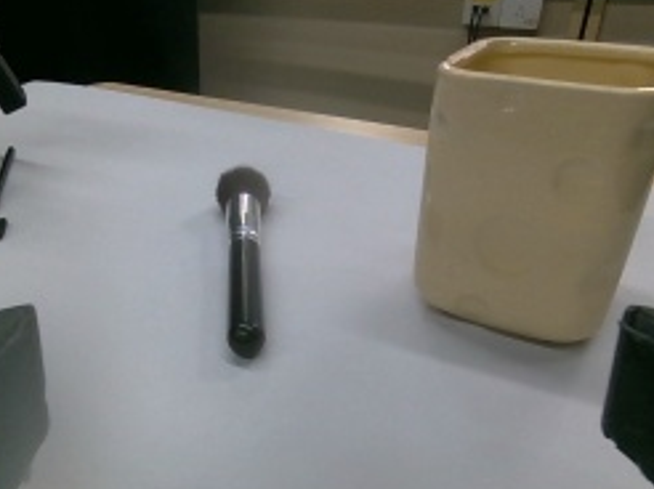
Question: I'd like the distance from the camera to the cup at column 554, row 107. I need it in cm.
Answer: Around 19.5 centimeters.

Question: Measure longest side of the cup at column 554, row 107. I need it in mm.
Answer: It's about 131 millimeters long.

